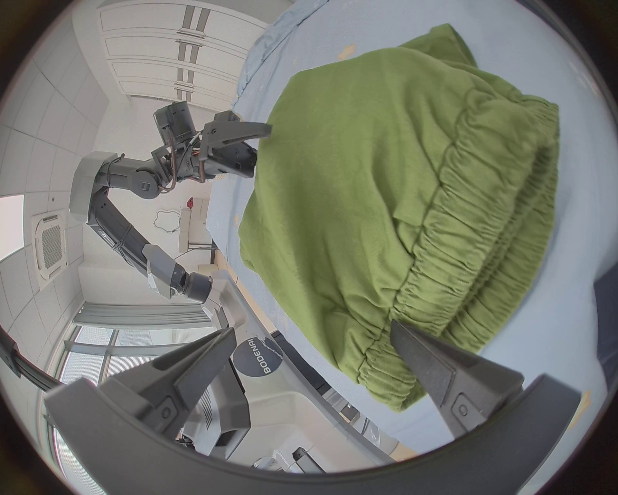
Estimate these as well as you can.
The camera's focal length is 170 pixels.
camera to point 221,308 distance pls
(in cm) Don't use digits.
Forty centimetres.

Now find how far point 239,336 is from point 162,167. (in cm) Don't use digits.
Thirty-three centimetres.

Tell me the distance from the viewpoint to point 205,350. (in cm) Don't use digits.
Six centimetres.

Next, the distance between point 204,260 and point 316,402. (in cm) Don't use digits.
Four hundred four centimetres.

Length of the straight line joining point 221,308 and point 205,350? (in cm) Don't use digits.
Forty centimetres.

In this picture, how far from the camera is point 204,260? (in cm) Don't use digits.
Three hundred forty-four centimetres.

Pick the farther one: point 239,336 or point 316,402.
Point 239,336.

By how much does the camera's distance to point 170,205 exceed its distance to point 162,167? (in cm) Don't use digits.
Two hundred fifty-nine centimetres.

